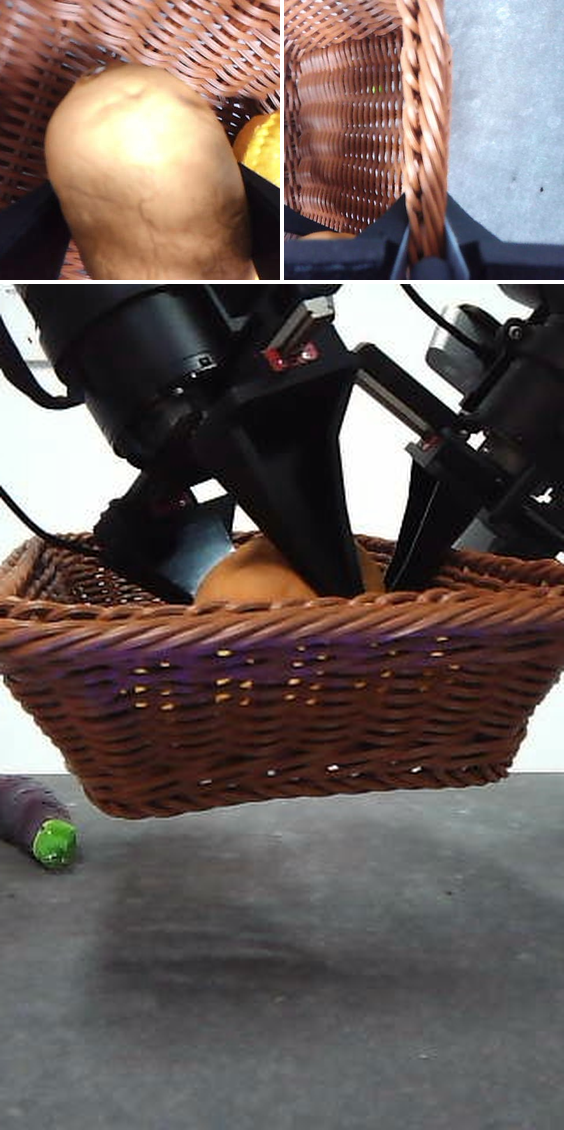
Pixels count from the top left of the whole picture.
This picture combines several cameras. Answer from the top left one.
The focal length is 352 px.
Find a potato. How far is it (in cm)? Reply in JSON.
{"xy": [144, 188], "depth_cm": 8.9}
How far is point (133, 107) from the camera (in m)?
0.09
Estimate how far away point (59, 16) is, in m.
0.18
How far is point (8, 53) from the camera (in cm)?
17.0
